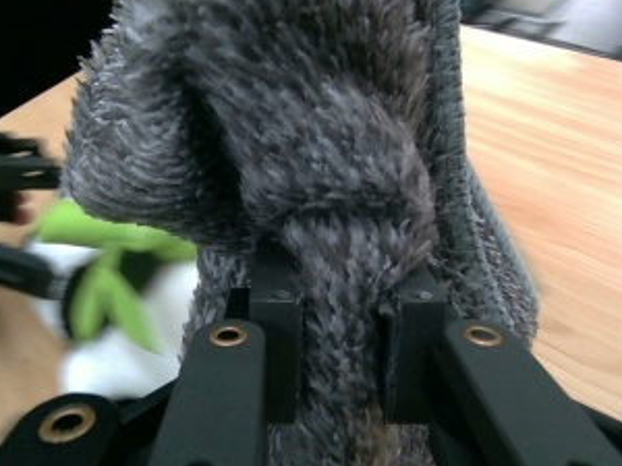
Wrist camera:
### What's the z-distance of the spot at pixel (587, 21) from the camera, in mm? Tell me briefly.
The depth of the spot at pixel (587, 21) is 1545 mm.

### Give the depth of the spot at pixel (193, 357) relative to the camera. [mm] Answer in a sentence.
Looking through the camera, the spot at pixel (193, 357) is about 65 mm away.

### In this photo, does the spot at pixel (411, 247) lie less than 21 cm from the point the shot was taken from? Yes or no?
yes

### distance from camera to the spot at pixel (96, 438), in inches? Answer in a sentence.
From where the picture was taken, the spot at pixel (96, 438) is about 2.1 in away.

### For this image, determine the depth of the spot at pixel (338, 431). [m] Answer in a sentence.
The spot at pixel (338, 431) lies at roughly 0.081 m from the camera.

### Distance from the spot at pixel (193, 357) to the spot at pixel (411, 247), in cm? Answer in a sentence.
Measured in 3D, the distance from the spot at pixel (411, 247) to the spot at pixel (193, 357) is 4.4 cm.

